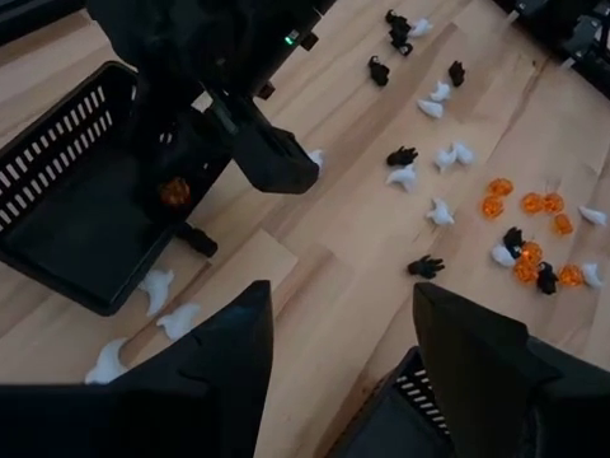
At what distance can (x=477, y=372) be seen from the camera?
74 mm

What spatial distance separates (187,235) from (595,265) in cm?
42.9

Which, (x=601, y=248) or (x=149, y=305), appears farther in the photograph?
(x=601, y=248)

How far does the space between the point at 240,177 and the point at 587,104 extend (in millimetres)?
538

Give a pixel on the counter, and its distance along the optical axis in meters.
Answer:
(338, 242), 0.363 meters

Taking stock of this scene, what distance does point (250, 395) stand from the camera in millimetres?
80

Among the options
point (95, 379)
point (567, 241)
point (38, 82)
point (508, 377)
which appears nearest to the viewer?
point (508, 377)

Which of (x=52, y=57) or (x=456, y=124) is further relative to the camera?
(x=456, y=124)

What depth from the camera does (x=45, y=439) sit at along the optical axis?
0.035m

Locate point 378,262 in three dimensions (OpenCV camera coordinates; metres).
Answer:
(0.066, 0.030, 0.368)

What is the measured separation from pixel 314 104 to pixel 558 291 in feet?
1.049

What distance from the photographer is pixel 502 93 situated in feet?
1.734

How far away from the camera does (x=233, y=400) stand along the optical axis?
2.67 inches

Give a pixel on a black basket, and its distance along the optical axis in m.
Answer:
(27, 210), 0.289 m

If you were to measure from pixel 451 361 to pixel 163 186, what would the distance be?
10.54 inches

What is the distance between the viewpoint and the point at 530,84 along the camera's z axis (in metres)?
0.559

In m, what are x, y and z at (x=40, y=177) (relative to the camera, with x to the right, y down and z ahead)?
(-0.183, -0.036, 0.287)

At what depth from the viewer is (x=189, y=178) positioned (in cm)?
30.1

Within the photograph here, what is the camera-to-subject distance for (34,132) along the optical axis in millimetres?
263
